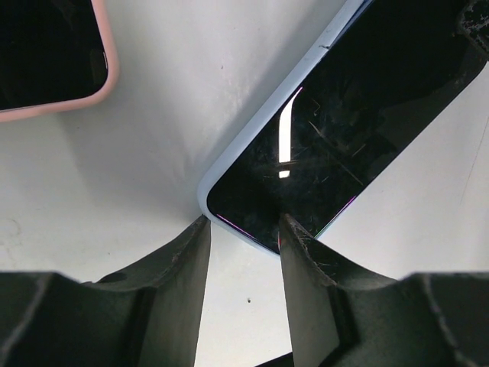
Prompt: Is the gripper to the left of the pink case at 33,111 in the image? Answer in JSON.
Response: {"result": false}

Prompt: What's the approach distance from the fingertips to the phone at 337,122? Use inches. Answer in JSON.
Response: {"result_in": 1.2}

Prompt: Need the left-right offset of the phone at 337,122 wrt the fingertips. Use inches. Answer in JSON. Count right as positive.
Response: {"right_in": 1.8}

